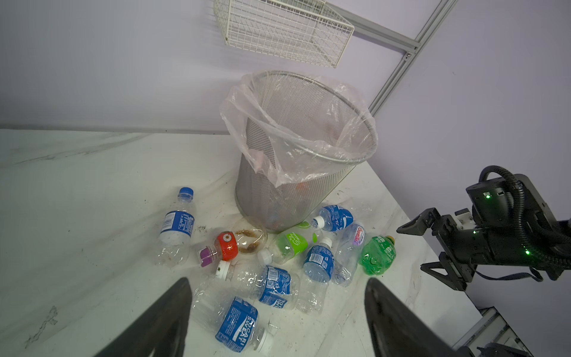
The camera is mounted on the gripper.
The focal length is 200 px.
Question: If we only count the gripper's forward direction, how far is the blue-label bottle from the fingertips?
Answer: approx. 12.9 centimeters

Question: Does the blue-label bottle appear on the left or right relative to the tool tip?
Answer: left

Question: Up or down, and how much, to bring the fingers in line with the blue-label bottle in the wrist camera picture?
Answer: 25.1 centimeters down

